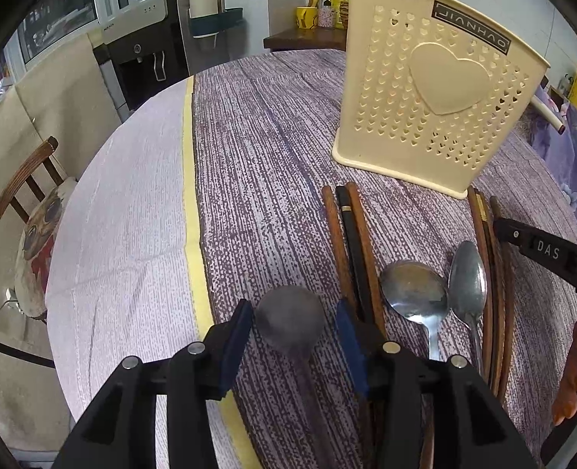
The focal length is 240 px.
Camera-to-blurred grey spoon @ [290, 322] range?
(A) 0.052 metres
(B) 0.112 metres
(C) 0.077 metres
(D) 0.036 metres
(B) 0.112 metres
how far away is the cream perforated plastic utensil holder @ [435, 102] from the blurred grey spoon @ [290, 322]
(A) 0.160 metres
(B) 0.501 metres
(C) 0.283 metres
(A) 0.160 metres
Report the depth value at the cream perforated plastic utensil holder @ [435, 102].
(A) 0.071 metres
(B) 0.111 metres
(B) 0.111 metres
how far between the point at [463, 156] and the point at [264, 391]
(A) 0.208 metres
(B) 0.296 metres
(A) 0.208 metres
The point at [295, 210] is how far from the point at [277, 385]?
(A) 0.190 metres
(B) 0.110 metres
(B) 0.110 metres
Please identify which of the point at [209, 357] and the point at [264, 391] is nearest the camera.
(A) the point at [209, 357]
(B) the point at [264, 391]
(A) the point at [209, 357]
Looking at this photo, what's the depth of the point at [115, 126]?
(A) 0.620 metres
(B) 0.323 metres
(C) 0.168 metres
(A) 0.620 metres
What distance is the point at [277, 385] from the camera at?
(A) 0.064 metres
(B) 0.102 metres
(B) 0.102 metres
